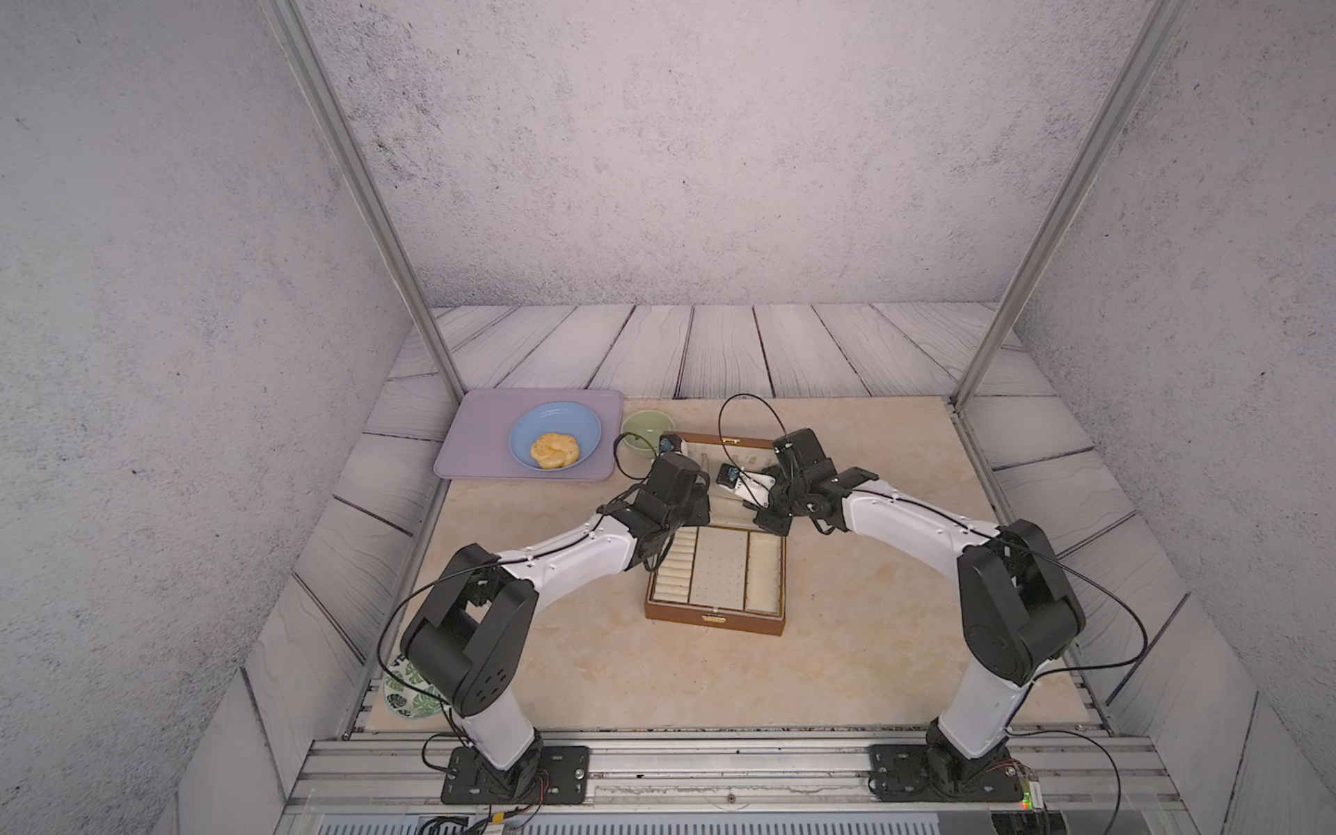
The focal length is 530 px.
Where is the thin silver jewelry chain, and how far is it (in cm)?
(577, 618), 90.3 cm
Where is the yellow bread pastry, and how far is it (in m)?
(552, 450), 1.096 m
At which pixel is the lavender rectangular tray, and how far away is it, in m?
(489, 416), 1.205 m
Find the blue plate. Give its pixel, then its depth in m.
(550, 416), 1.190 m
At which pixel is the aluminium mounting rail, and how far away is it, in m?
(798, 773), 0.758 m
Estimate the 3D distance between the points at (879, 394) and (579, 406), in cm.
71.2
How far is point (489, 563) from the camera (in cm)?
49.4
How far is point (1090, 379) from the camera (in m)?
0.881
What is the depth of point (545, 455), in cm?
108.4
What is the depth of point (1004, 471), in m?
1.117
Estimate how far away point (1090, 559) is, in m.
0.888
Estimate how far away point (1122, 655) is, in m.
0.825
